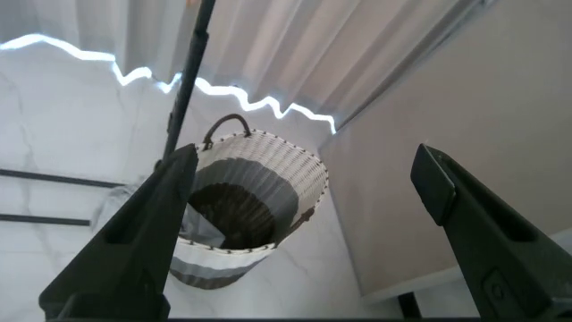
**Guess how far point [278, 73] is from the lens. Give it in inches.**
Point [278, 73] sits 58.1 in from the camera.

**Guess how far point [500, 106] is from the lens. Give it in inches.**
Point [500, 106] sits 35.9 in from the camera.

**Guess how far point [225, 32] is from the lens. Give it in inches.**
Point [225, 32] sits 49.2 in from the camera.

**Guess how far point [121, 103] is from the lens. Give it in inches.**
Point [121, 103] sits 47.7 in from the camera.

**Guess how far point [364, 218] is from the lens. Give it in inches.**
Point [364, 218] sits 51.3 in from the camera.

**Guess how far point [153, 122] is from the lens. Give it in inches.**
Point [153, 122] sits 48.6 in from the camera.

